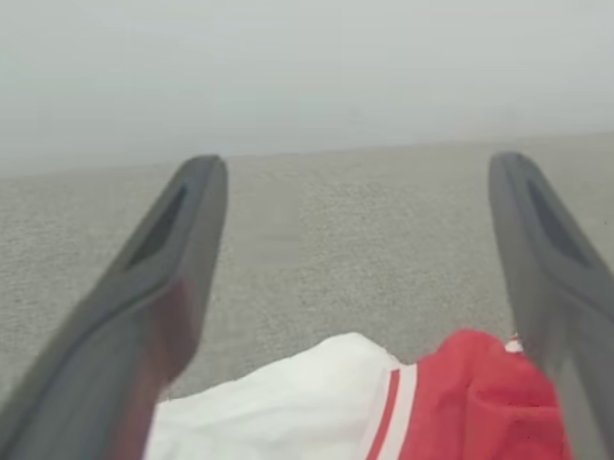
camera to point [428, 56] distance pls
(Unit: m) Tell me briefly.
Along the camera's viewing axis, point [428, 56] is 0.632m out.
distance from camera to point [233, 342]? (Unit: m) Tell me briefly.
Relative to the camera, point [233, 342] sits at a depth of 0.316m.
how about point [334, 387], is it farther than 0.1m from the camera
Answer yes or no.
Yes.
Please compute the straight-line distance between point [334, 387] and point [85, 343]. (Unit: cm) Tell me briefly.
In the real scene, point [334, 387] and point [85, 343] are separated by 22.3cm, point to point.
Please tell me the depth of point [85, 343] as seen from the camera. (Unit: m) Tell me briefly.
The z-distance from the camera to point [85, 343] is 0.075m.
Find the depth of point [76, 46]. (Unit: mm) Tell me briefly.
Point [76, 46] sits 537mm from the camera.
